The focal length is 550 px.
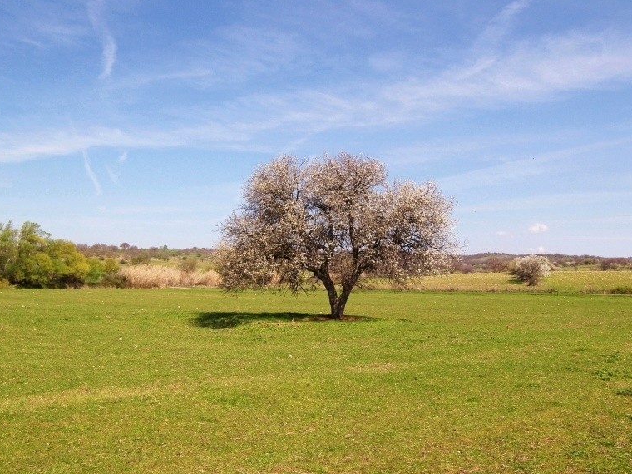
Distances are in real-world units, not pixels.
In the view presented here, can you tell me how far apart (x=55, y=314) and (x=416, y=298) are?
46.1 meters

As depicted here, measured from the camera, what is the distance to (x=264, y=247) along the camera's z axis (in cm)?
3365

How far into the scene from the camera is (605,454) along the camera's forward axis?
10249 mm

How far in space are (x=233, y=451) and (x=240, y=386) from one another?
21.3 ft

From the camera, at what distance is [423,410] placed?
46.3 ft

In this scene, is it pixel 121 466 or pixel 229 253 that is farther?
pixel 229 253

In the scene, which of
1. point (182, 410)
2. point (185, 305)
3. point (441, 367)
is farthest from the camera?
point (185, 305)

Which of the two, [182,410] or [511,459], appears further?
[182,410]

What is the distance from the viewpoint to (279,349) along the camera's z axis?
25360 millimetres

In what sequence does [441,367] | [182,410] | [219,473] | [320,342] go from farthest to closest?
[320,342], [441,367], [182,410], [219,473]

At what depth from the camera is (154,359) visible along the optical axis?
22.5 meters

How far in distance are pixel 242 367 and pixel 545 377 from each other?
10810mm

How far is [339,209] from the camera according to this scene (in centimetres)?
3429

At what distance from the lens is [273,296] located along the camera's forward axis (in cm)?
7741

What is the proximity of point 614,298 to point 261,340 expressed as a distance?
59901 millimetres

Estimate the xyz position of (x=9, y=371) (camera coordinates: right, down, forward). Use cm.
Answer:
(-1098, 481, 1957)

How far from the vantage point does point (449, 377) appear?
1851cm

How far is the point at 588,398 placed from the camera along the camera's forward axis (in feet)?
49.9

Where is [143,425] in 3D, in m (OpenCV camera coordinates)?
(-4.05, 4.42, 12.80)

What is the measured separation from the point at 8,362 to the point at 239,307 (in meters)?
33.8

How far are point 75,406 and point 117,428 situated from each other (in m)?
2.84

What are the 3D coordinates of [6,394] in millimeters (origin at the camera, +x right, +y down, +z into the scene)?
(-9073, 4617, 15991)

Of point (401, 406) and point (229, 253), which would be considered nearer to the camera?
point (401, 406)
